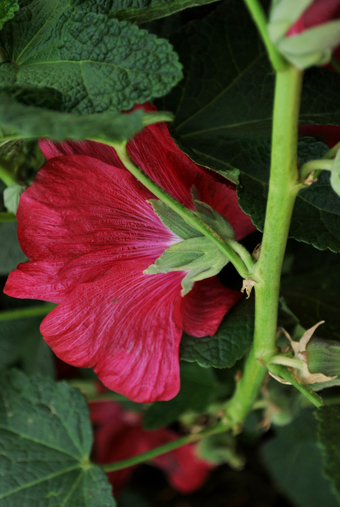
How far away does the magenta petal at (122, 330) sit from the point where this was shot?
10.3 inches
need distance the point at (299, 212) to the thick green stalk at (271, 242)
1.5 inches
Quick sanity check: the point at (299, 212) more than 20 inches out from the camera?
no
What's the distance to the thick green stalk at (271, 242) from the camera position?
8.7 inches
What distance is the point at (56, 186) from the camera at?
9.4 inches
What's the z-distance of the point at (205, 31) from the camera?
11.8 inches
